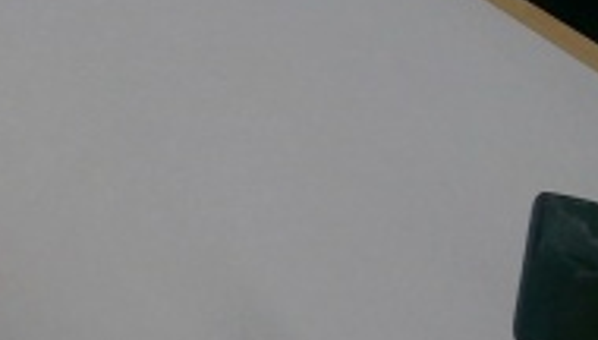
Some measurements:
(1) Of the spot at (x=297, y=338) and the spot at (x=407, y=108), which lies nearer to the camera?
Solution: spot at (x=297, y=338)
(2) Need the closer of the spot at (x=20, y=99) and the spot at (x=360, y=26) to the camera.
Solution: spot at (x=20, y=99)
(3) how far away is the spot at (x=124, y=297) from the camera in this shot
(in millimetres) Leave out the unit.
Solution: 190
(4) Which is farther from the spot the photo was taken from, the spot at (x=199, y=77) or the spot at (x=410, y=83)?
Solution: spot at (x=410, y=83)
